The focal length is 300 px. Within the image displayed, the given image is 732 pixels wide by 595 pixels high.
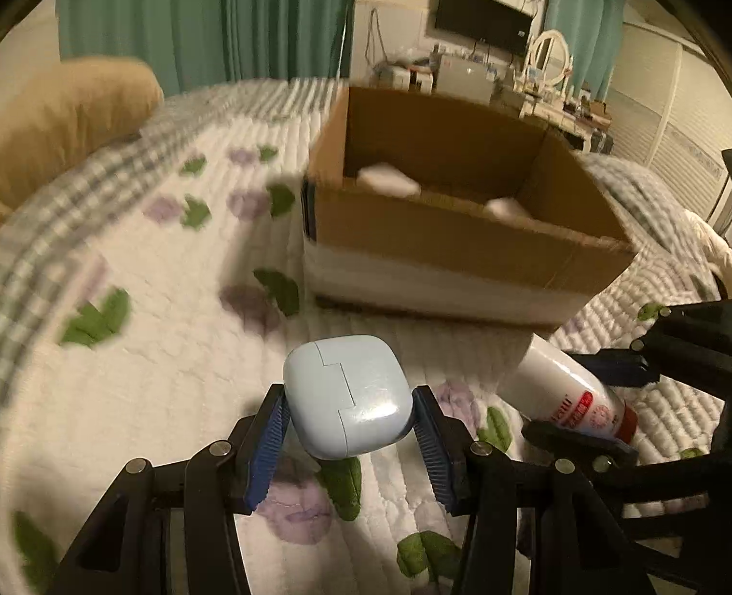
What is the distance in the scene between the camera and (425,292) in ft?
0.59

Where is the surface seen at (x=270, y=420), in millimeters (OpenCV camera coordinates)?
(-32, 42, 91)

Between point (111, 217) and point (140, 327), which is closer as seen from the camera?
point (140, 327)

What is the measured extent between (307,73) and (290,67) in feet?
0.46

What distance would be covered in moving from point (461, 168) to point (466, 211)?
20.7 cm

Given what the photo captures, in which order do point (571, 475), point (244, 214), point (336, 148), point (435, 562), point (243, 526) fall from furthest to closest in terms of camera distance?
1. point (244, 214)
2. point (336, 148)
3. point (435, 562)
4. point (243, 526)
5. point (571, 475)

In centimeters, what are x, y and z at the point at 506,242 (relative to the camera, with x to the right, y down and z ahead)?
(7.3, -2.9, 14.0)

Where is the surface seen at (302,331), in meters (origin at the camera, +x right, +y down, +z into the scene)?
(-0.040, 0.021, 0.186)

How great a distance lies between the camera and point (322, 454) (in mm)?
93

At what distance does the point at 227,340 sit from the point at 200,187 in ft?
0.57

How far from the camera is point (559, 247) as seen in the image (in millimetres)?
137

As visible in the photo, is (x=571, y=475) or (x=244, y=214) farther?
(x=244, y=214)

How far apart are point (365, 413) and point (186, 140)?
13.67 inches

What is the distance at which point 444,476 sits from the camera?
0.241ft

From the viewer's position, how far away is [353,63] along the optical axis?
5.488 ft

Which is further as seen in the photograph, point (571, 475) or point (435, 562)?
point (435, 562)

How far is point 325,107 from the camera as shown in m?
0.42

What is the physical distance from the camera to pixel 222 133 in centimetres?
31.8

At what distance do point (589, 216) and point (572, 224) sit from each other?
0.080ft

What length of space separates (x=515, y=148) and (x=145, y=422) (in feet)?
1.23

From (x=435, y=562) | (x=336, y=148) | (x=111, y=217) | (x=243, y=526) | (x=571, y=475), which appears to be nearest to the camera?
(x=571, y=475)

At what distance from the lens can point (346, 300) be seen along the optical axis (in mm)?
199

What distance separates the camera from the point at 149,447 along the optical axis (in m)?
0.09
